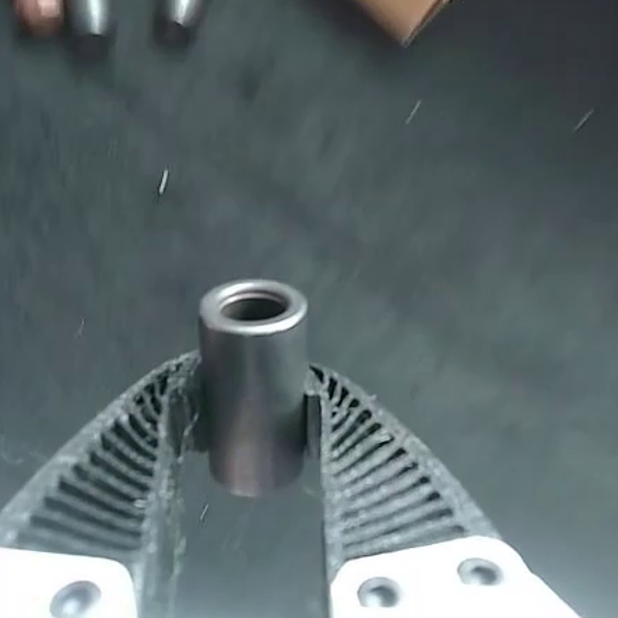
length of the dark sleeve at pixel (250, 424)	4 cm
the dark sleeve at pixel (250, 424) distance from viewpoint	12 cm
